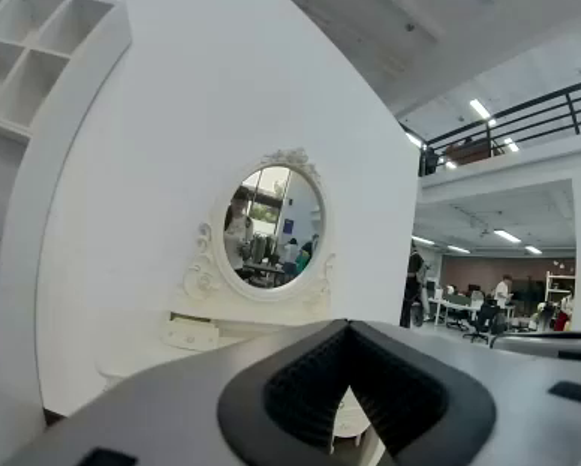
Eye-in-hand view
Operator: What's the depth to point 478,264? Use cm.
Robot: 546.8 centimetres
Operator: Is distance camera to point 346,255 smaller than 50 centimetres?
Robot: no
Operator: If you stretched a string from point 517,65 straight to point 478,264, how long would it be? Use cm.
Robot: 571.1 centimetres
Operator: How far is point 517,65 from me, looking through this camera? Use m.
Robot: 2.390 metres
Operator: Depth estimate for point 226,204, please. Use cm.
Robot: 95.2 centimetres
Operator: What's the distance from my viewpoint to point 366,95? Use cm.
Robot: 125.7 centimetres
